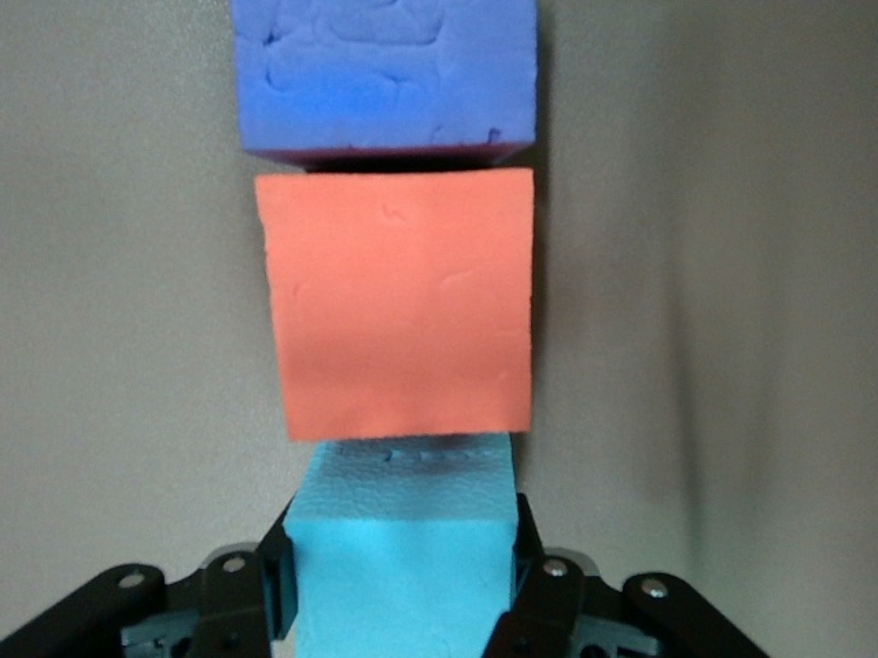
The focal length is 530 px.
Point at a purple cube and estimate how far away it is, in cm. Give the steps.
Position in the image: (384, 69)
Endpoints: (236, 82), (535, 82)
Apparent span = 535 − 236 = 299 px
Real span ≈ 6.1 cm
Depth = focal length × real span / apparent span = 530 × 6.1 / 299 = 10.8 cm
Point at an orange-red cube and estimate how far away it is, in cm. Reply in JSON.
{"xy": [397, 315], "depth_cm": 12.4}
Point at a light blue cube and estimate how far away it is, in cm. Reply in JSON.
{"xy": [405, 590], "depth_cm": 13.7}
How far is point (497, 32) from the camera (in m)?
0.11
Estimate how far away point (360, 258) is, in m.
0.12
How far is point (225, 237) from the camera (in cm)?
16.8
